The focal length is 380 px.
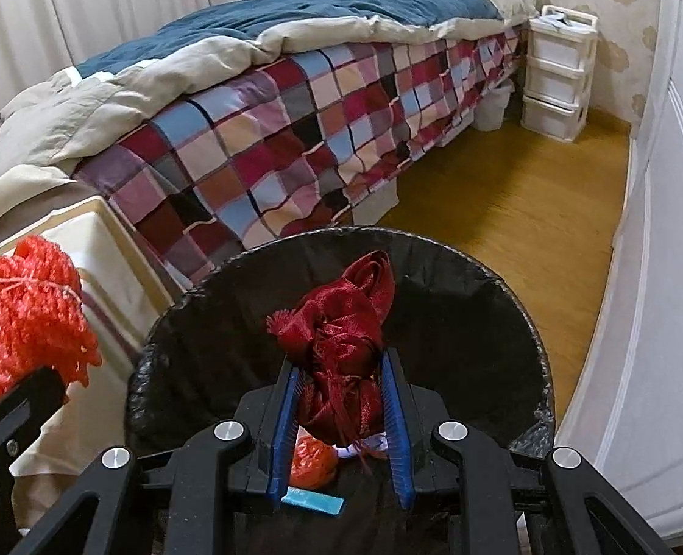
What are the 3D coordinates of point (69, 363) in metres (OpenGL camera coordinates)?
(-0.099, -0.032, -0.109)

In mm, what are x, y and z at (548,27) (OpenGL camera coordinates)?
(821, 982, -1074)

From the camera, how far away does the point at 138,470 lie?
0.066 metres

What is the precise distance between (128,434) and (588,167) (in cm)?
164.3

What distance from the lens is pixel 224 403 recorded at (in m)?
0.299

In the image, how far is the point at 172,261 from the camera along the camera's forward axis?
0.500 m

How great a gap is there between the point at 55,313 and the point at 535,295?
1.006 meters

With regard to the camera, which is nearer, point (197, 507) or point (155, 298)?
point (197, 507)

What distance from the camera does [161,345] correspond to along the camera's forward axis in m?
0.249

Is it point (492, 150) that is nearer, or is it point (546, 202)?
point (546, 202)

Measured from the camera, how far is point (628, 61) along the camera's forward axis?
3.746 feet

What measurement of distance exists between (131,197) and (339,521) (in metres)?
0.430

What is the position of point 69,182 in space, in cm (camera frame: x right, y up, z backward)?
(-26.1, 8.9, -28.2)

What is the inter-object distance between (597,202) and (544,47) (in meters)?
0.676

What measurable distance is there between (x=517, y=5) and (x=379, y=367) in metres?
1.587

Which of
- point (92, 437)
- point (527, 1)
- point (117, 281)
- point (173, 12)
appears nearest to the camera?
point (92, 437)

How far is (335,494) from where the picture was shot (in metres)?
0.250

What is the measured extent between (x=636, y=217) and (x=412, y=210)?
69.6 cm

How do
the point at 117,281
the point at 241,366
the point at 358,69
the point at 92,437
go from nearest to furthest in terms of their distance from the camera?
the point at 92,437 → the point at 117,281 → the point at 241,366 → the point at 358,69

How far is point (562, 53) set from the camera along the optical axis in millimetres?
1121

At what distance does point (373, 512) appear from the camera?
0.231 m

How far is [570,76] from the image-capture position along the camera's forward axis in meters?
1.157

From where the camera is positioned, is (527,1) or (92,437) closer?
(92,437)
